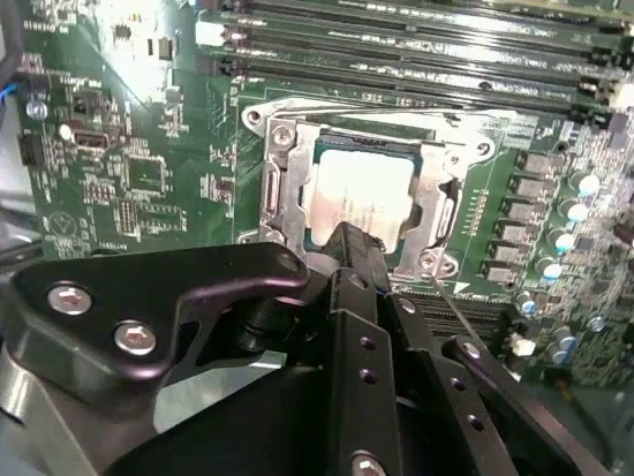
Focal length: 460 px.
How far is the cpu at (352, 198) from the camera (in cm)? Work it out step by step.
Physical size ~ 4.5 cm
Edges: (304, 193), (411, 206)
Size in pixels = sqrt((411 - 304)**2 + (206 - 193)**2) = 108 px
Depth = focal length * physical size / size in pixels = 460 * 4.5 / 108 = 19.2 cm
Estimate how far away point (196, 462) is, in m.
0.06
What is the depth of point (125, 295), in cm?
7.5
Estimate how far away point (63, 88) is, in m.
0.18
